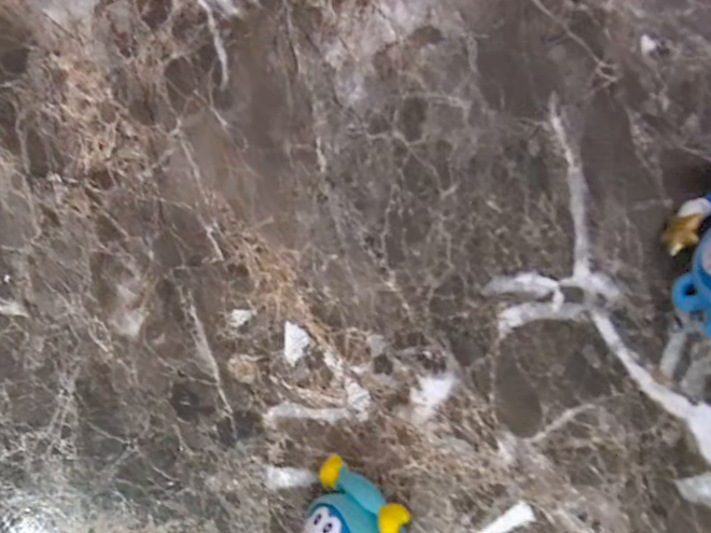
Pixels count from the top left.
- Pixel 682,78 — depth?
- roughly 9 in
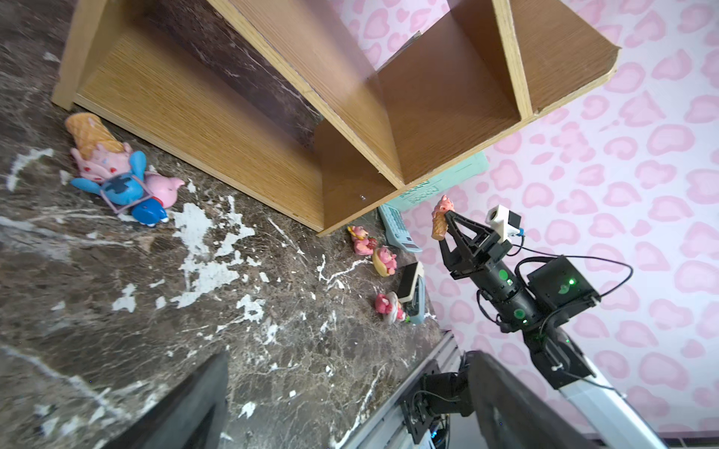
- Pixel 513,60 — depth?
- roughly 9 in
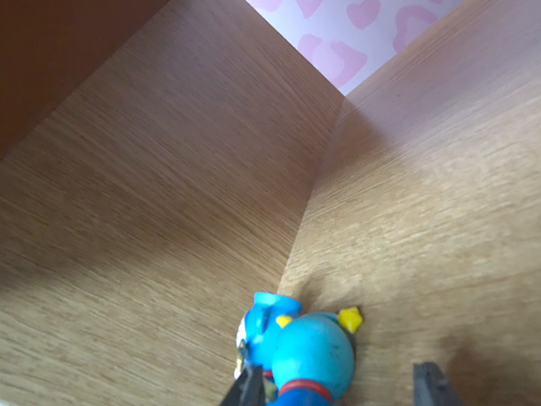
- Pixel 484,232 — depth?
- roughly 4 in
